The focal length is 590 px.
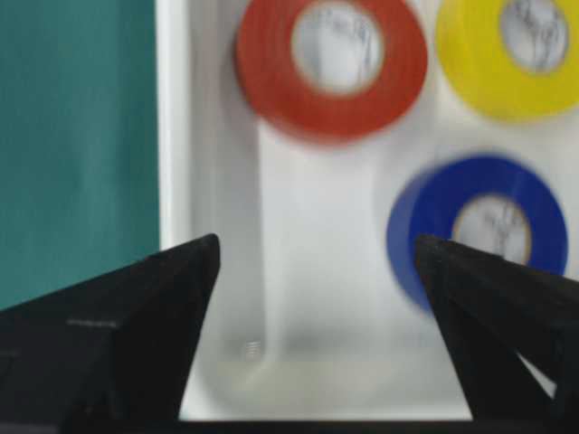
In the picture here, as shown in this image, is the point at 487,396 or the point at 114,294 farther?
the point at 487,396

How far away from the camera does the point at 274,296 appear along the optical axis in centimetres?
22.6

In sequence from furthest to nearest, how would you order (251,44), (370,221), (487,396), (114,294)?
(370,221), (251,44), (487,396), (114,294)

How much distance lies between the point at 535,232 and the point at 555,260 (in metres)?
0.015

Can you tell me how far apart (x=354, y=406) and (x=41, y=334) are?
5.39 inches

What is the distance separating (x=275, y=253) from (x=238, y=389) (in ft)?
0.174

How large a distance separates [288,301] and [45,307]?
0.143 m

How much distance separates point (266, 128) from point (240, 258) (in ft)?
0.168

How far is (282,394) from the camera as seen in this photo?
0.205 metres

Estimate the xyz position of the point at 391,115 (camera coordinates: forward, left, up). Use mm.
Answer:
(222, -40, 42)

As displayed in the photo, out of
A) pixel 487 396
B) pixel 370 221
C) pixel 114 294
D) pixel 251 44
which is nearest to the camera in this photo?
pixel 114 294

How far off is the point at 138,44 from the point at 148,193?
0.056 metres

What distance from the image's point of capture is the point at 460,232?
0.754 ft

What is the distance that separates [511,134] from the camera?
261 mm

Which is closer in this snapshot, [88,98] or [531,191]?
[88,98]

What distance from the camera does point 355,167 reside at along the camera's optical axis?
23.8 centimetres

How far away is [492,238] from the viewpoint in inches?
9.24

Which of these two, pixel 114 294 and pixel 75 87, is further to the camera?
pixel 75 87

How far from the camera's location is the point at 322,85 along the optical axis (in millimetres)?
216

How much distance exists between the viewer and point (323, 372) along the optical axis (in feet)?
0.726

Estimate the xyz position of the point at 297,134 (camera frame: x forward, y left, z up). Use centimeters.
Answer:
(21.5, -0.4, 3.3)

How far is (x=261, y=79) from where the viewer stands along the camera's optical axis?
0.689ft

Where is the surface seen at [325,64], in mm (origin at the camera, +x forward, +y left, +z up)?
(217, -15, 59)
